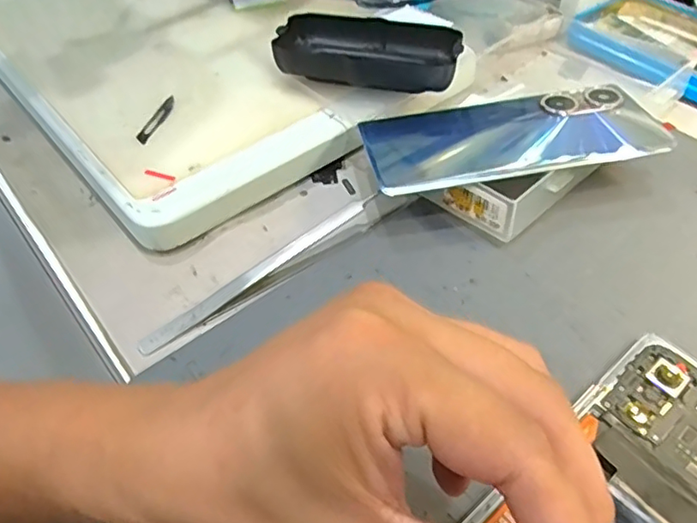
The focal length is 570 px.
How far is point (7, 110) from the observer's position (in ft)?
1.27

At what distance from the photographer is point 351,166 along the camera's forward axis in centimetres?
35.0

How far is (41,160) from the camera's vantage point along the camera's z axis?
35.2 centimetres

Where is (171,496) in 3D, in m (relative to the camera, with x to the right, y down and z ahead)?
(-0.045, 0.060, 0.147)

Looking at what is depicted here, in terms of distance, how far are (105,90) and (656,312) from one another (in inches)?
13.15

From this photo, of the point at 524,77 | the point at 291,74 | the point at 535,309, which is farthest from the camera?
the point at 524,77

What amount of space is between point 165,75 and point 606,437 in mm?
322

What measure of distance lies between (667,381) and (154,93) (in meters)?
0.31

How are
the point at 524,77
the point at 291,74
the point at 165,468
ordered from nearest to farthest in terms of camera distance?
the point at 165,468, the point at 291,74, the point at 524,77

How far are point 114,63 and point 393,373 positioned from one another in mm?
348

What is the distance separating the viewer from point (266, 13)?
43.2cm

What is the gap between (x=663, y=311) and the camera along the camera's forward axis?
0.892 feet

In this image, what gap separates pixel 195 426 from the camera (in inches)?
5.83

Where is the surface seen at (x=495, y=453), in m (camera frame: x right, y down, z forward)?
(0.031, 0.040, 0.119)

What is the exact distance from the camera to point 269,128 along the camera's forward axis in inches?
13.25

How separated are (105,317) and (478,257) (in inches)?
7.41

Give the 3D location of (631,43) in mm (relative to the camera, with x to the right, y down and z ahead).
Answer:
(207, -160, 420)

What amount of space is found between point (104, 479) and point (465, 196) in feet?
0.69

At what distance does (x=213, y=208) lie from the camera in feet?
1.00

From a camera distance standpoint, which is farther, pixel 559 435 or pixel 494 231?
pixel 494 231

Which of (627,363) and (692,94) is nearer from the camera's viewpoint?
(627,363)

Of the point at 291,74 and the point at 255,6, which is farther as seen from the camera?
the point at 255,6

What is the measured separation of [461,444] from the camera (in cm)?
11.8
